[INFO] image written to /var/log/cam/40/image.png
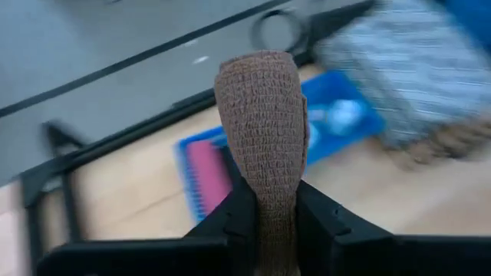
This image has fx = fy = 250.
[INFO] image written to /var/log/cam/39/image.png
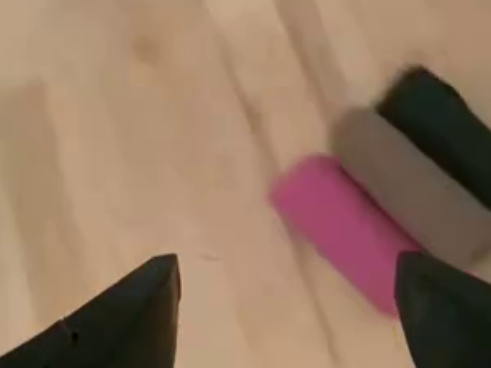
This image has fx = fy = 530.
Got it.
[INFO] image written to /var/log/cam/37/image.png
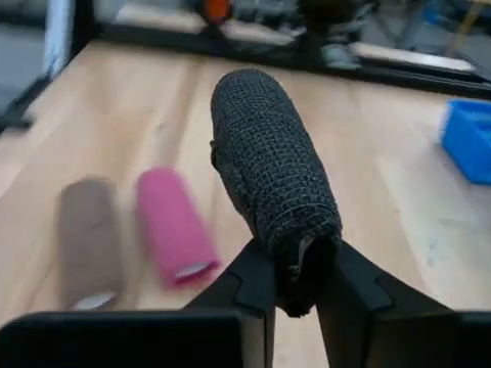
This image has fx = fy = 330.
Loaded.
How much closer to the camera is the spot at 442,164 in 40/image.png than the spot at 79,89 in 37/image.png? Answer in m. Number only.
0.060

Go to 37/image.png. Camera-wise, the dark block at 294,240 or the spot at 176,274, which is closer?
dark block at 294,240

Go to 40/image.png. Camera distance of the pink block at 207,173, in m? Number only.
0.333

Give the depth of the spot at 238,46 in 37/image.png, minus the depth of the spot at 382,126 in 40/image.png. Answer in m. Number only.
0.194

